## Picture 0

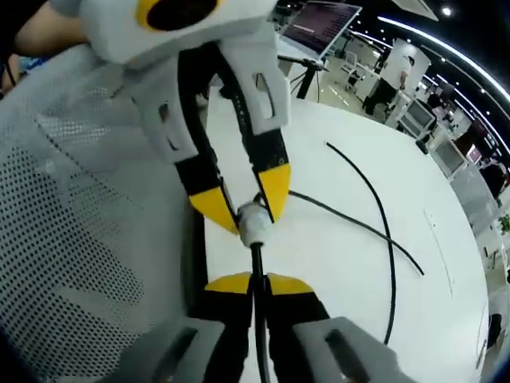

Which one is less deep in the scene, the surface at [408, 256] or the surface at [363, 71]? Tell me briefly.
Going with the surface at [408, 256].

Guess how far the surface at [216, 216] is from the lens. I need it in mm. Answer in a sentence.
That's 116 mm.

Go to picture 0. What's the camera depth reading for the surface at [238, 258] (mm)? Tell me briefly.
About 218 mm.

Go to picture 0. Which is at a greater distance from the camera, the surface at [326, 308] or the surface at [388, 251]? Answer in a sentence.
That's the surface at [388, 251].

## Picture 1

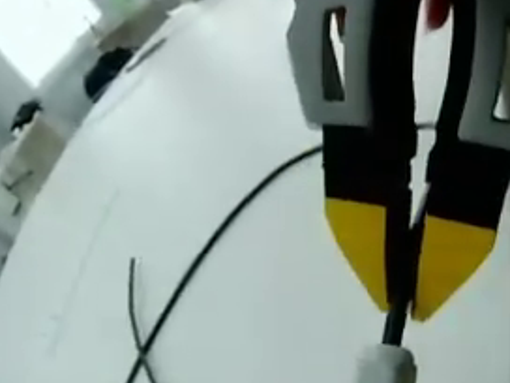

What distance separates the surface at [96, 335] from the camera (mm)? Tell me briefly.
Maybe 433 mm.

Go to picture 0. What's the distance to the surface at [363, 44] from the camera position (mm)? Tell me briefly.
Somewhere near 3446 mm.

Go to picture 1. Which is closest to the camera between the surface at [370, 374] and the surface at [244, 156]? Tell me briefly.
The surface at [370, 374], it seems.

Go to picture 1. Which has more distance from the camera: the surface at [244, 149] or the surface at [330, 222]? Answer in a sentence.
It would be the surface at [244, 149].

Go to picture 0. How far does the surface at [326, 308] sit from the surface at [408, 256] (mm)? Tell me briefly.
About 226 mm.

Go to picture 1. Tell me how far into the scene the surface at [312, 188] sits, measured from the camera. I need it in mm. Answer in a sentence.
I'd estimate 346 mm.

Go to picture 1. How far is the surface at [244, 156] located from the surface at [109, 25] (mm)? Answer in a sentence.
It comes to 2670 mm.

